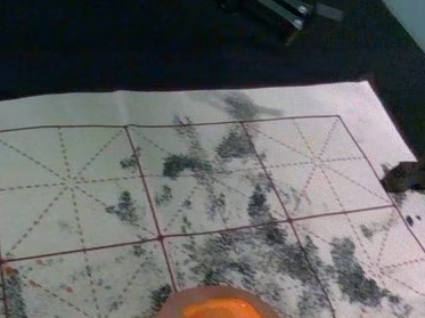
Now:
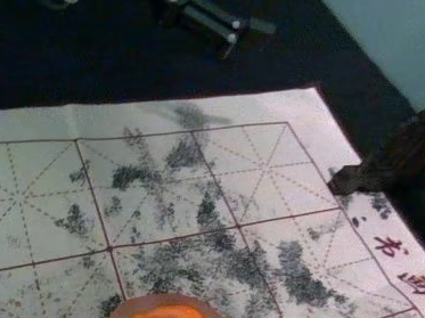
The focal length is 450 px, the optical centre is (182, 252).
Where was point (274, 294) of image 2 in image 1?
[326, 291]
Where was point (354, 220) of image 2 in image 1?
[409, 219]
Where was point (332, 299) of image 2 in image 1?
[385, 299]
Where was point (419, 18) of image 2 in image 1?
out of view
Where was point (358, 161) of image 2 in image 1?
[413, 158]
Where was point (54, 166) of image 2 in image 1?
[105, 153]
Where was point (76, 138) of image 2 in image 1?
[127, 125]
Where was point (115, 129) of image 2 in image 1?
[166, 117]
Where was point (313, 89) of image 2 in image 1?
[367, 82]
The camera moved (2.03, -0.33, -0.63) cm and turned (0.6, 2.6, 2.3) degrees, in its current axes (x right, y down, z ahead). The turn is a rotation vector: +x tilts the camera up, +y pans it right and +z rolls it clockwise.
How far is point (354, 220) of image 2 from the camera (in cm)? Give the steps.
Match in image 1: (409, 219)
Lens distortion: small
Without the rotation = (409, 219) rotated by (-0.6, -2.6, -2.3) degrees = (382, 216)
Disparity in x = 382 - 354 = 28 px
Pixels from centre = 382 - 182 = 200 px
Depth = (focal length * move right - pixels from centre * move ahead) / disparity = (450 * 2.03 - 200 * (-0.63)) / 28 = (913.5 - (-126)) / 28 = 1039.5 / 28 = 37.1 cm
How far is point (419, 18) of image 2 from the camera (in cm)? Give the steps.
Match in image 1: out of view, so can't triangulate
Depth ~ 44.8 cm
